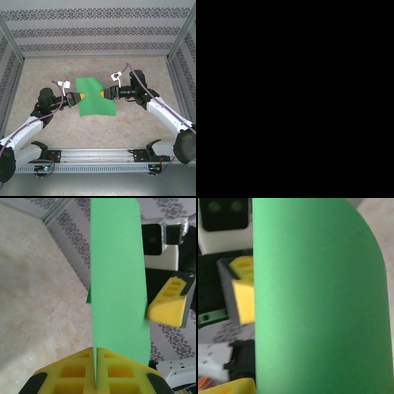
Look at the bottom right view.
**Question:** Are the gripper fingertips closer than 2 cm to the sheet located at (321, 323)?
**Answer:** No

